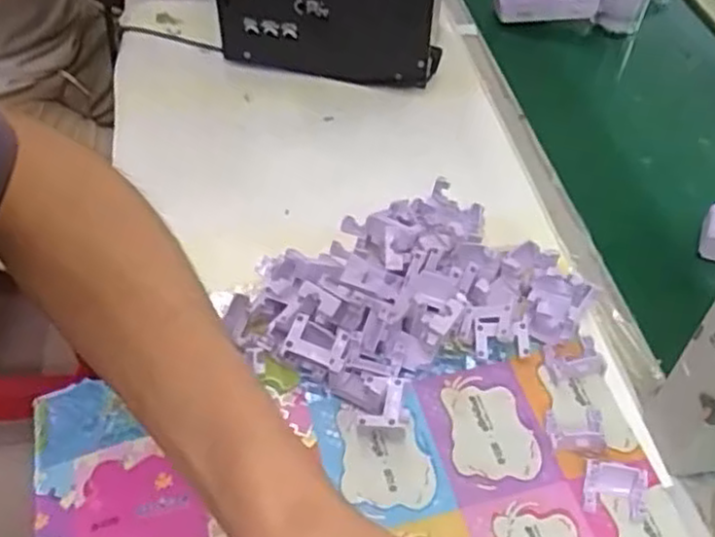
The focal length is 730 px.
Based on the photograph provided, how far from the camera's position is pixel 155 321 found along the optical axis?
0.292 m

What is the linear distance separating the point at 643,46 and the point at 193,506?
2.369ft

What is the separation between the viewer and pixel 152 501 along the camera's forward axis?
0.399 metres

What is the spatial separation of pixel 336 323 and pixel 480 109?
0.975ft

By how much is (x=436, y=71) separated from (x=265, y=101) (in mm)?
159

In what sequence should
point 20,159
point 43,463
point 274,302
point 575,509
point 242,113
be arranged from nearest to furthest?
point 20,159 < point 575,509 < point 43,463 < point 274,302 < point 242,113

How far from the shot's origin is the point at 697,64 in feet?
2.563

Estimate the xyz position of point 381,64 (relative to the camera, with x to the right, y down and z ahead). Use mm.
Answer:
(25, -177, 667)

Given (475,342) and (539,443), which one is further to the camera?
(475,342)

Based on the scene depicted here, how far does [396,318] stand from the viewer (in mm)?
461

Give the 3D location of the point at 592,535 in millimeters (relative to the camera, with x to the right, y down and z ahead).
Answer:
(129, 147, 379)

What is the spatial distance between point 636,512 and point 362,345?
0.626 ft

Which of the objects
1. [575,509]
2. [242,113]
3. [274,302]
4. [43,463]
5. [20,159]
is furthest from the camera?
[242,113]

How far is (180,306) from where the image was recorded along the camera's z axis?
295 mm

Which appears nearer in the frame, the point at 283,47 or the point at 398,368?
the point at 398,368

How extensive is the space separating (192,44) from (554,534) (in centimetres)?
55.3

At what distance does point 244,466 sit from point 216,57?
535 mm

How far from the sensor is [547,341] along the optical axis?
467 millimetres

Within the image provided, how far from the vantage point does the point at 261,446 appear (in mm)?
251

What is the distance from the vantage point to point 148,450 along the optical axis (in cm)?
42.3

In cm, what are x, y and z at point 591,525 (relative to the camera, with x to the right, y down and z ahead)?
(13.0, 14.3, 38.3)

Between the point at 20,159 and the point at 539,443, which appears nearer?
the point at 20,159

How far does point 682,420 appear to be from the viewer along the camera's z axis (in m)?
0.394
